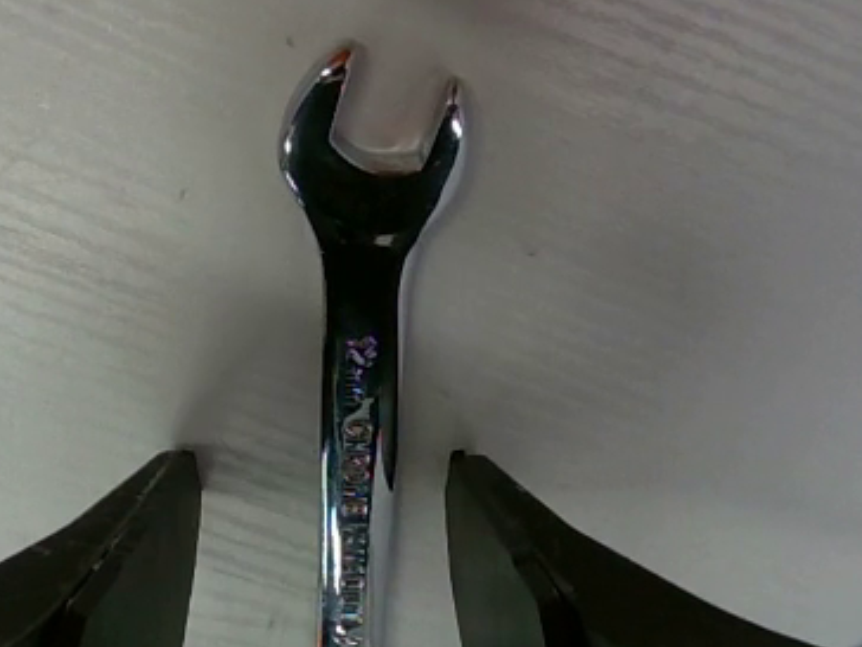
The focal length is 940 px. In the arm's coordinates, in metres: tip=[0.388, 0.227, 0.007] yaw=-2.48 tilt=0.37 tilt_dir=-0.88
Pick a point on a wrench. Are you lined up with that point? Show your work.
Wrench: at (365, 214)
Going straight down, the gripper lands at: (318, 472)
Offset right in the image ≈ 0.007 m
Offset up in the image ≈ 0.044 m
Image right, in the arm's axes = (cos(yaw), sin(yaw)) = (cos(-2.48), sin(-2.48)) = (-0.789, -0.614)
Image up, in the arm's axes = (-sin(yaw), cos(yaw)) = (0.614, -0.789)
Move = offset right × image right + offset up × image up = 0.007 × (-0.789, -0.614) + 0.044 × (0.614, -0.789) = (0.021, -0.039) m
New position = tip + move = (0.388, 0.227) + (0.021, -0.039) = (0.409, 0.188) m
Length of the move = √(0.021² + (-0.039)²) = 0.044 m
Lined up (within 0.02 m)? 0.044 ≥ 0.02, so no
